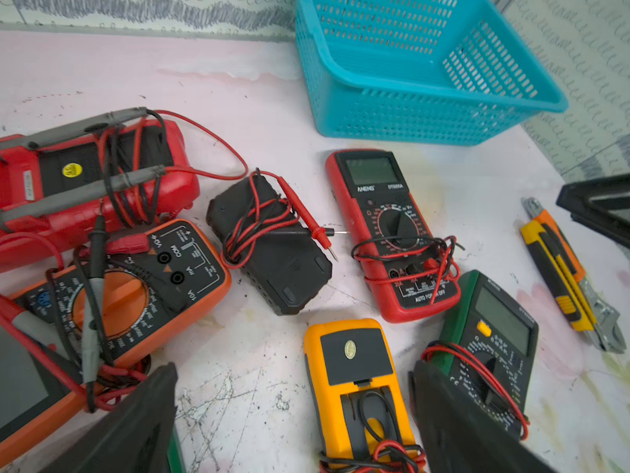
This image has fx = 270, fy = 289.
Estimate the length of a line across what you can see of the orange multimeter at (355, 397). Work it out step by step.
True size ≈ 7.0 cm
Edge pixels: (314, 404), (400, 390)
Apparent size = √((400 - 314)² + (404 - 390)²) = 87 px
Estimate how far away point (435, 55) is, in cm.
50.1
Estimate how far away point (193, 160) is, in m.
0.293
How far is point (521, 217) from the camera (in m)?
0.393
